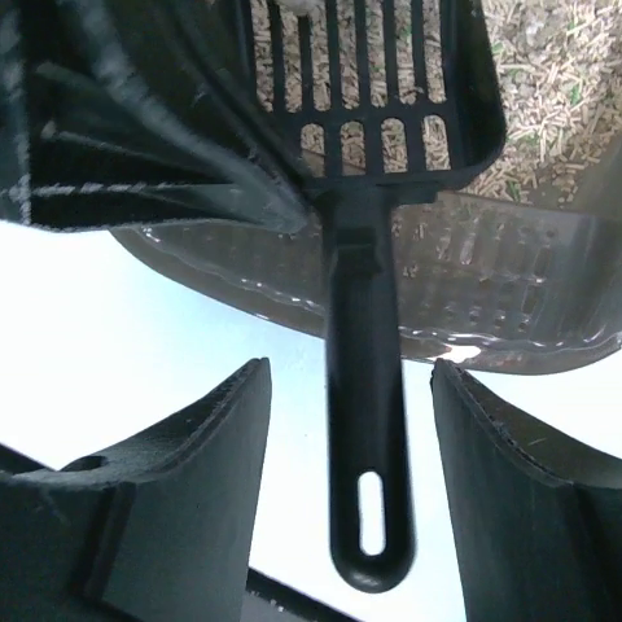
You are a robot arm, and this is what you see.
- the handle lateral offset from the jaws: 3 mm to the right.
- claw tip to the litter box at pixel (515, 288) distance: 85 mm.
- jaw tips to the black slotted scoop forward along the gripper's pointing direction: 40 mm.
